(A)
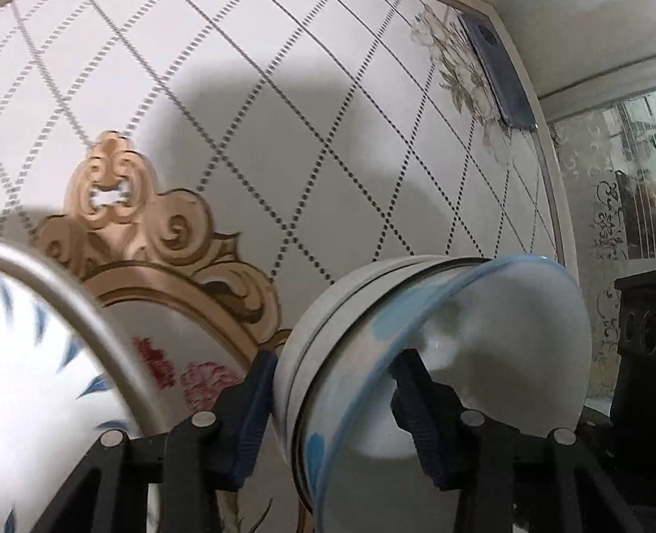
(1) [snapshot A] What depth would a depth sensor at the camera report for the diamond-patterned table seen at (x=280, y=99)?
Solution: Depth: 18.3 centimetres.
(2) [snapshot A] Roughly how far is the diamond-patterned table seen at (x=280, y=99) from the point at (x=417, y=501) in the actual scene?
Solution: Close to 22.8 centimetres.
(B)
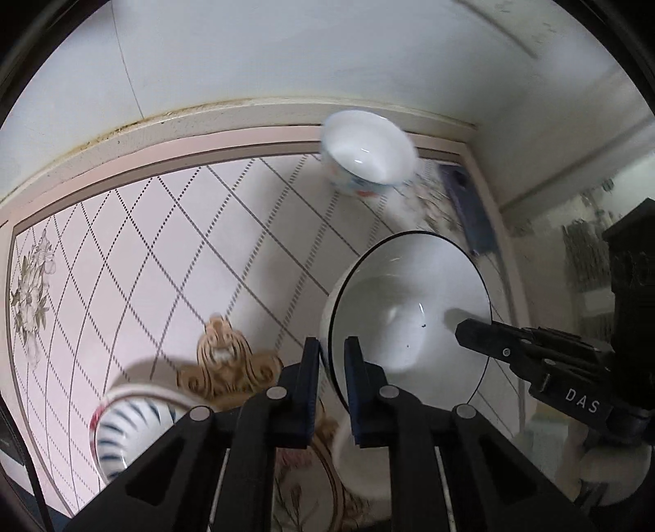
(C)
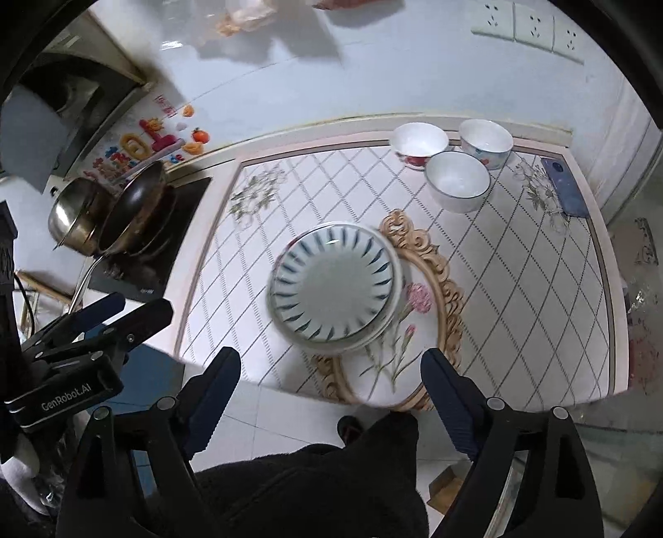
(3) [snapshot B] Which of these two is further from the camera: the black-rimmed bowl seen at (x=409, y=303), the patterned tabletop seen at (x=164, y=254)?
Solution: Probably the patterned tabletop.
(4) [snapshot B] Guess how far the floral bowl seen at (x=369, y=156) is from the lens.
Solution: It's about 29.5 centimetres away.
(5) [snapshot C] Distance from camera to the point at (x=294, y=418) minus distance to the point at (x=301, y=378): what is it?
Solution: Roughly 72.4 centimetres farther from the camera.
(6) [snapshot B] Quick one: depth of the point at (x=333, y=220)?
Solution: That's 28.2 centimetres.
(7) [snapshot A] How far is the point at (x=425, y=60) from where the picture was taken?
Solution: 23.8 centimetres or so.
